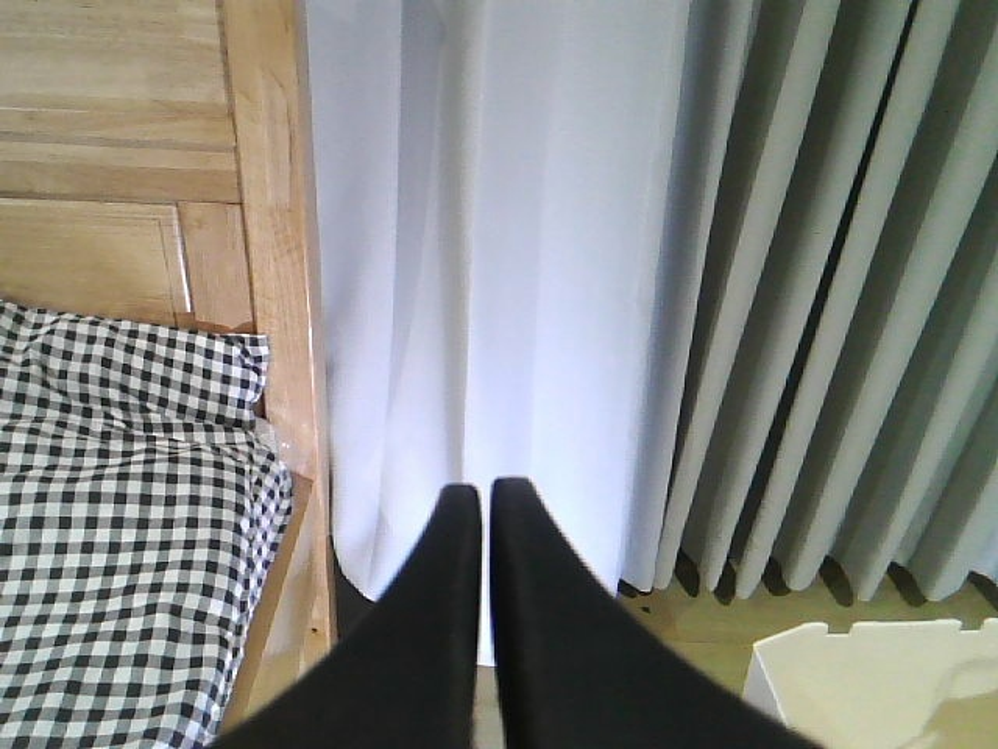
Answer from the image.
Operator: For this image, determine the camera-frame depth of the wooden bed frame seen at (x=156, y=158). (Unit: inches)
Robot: About 30.2 in.
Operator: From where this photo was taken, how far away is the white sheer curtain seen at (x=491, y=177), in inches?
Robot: About 33.4 in.
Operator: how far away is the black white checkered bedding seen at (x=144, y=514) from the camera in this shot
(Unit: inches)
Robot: About 26.6 in.
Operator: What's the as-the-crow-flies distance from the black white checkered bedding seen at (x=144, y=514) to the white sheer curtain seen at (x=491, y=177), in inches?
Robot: About 19.0 in.
